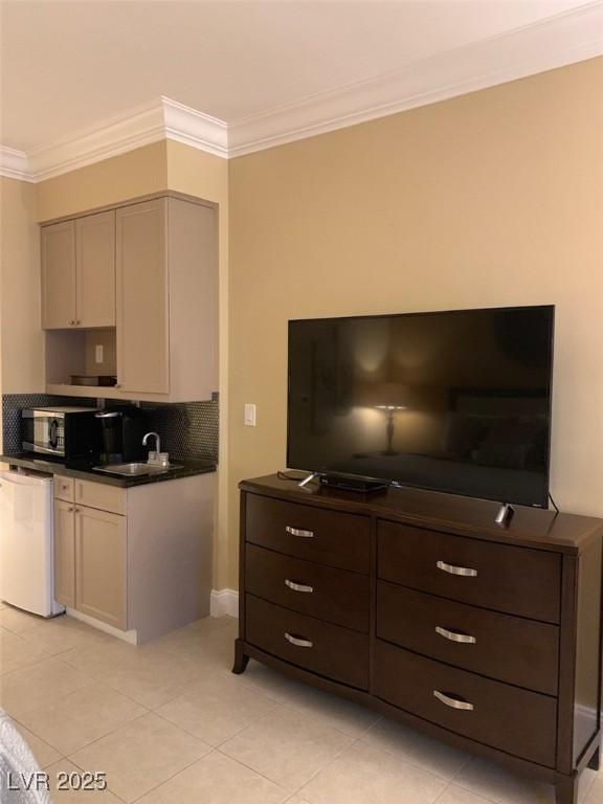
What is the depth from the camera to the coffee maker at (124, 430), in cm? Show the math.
Opposite edges: (121, 405), (121, 462)
Real size across the view ≈ 34.8 cm
Size in the image = 462 − 405 = 57 px
Focal length ≈ 620 px
Distance from the camera = focal length × real size ÷ size in the image = 620 × 34.8 ÷ 57 = 378.5 cm
